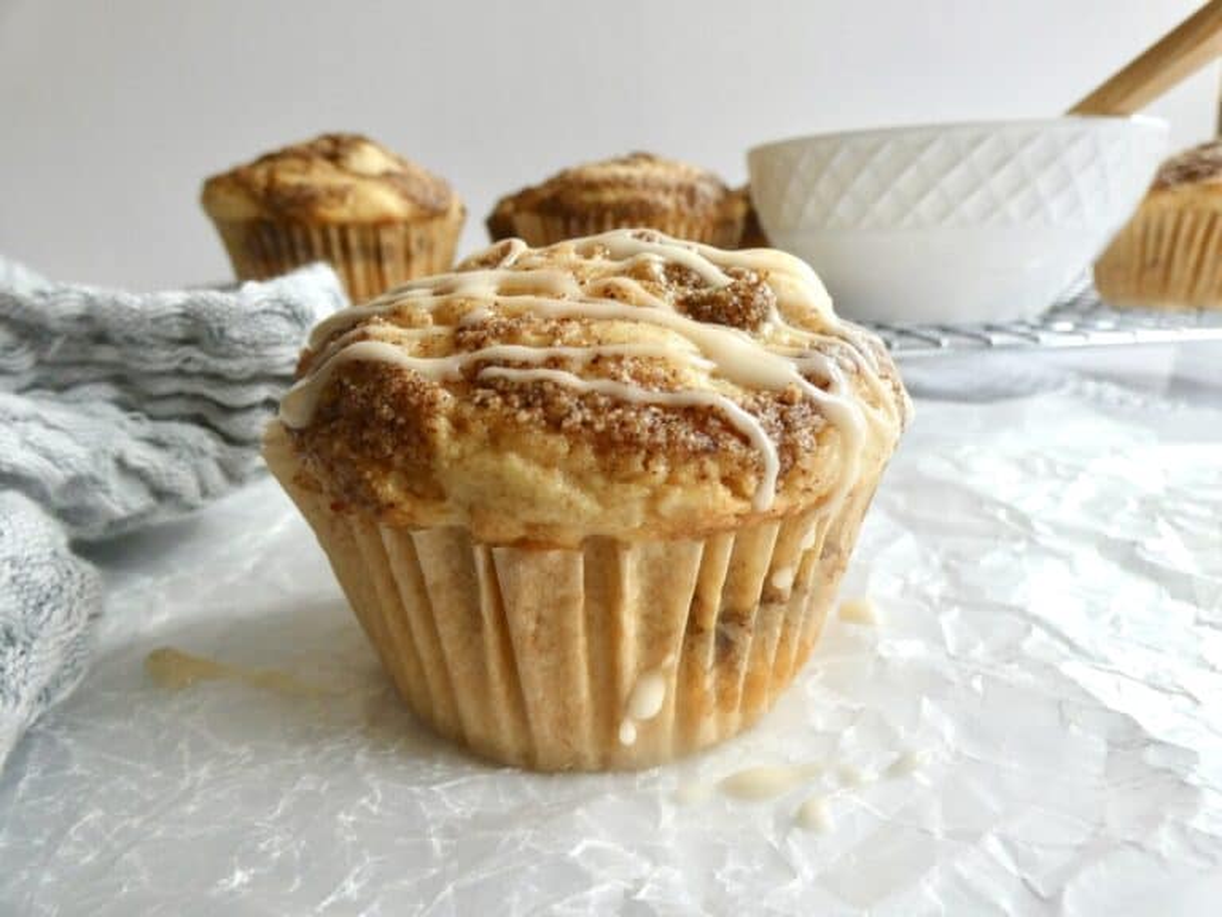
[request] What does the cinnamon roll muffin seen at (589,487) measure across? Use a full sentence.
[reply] Width-wise, the cinnamon roll muffin seen at (589,487) comes in at 8.3 cm.
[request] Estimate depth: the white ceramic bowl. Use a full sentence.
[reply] Looking through the camera, the white ceramic bowl is about 35.8 cm away.
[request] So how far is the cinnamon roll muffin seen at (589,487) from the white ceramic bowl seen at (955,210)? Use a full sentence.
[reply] As the crow flies, the cinnamon roll muffin seen at (589,487) to the white ceramic bowl seen at (955,210) is 19.2 cm.
